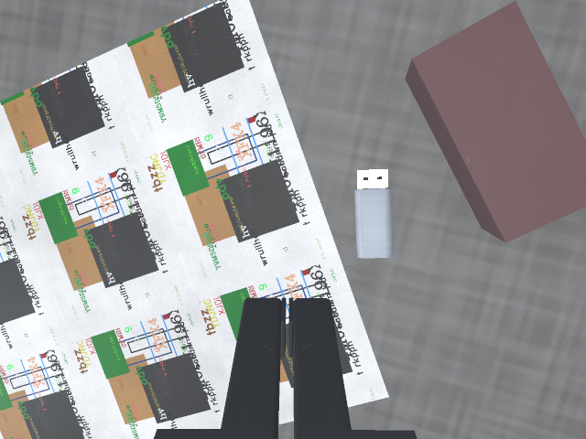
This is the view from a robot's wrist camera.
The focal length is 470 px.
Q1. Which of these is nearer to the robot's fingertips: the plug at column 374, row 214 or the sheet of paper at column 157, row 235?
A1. the plug

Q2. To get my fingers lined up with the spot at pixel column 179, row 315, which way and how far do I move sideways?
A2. 5.7 cm to the left

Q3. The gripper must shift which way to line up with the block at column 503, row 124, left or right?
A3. right

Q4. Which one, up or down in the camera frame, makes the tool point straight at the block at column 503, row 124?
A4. up

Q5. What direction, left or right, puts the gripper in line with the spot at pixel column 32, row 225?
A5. left

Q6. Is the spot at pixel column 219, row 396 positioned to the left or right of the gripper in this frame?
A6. left

